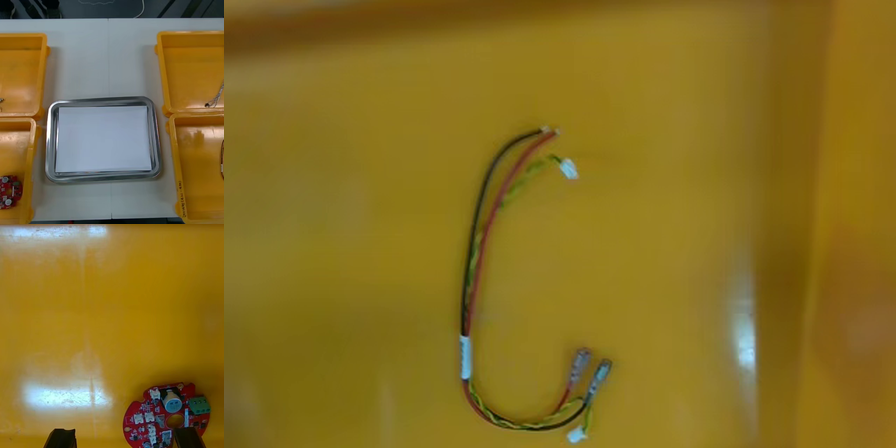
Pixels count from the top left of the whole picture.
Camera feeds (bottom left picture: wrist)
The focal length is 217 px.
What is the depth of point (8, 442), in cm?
25.4
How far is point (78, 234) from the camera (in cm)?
16.9
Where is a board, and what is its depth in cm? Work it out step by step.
Position in the image: (165, 421)
Edge pixels: (127, 441), (202, 395)
Size in the image = √((202 - 127)² + (441 - 395)²) = 88 px
Actual size ≈ 9.1 cm
Depth = focal length · actual size / size in the image = 217 · 9.1 / 88 = 22.4 cm
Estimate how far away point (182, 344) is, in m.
0.199
